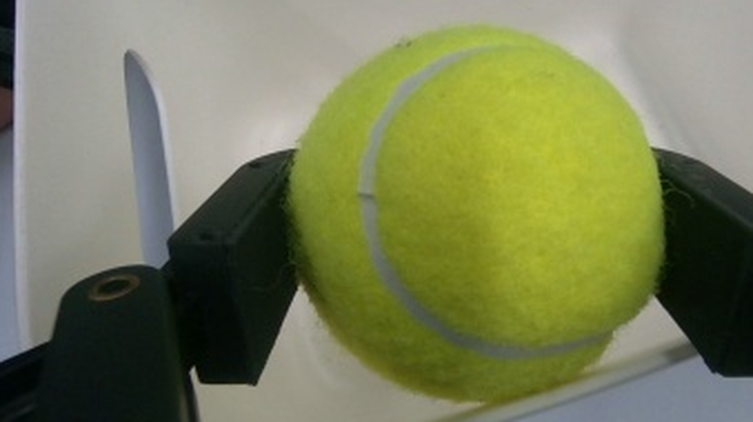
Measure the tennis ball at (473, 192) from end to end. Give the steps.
Actual size ~ 6.2 cm
Edge pixels: (450, 30), (503, 397)
Size in the image = sqrt((503 - 450)**2 + (397 - 30)**2) = 371 px
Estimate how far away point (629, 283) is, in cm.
7.9
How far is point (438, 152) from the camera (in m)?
0.072
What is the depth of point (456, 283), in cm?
7.2
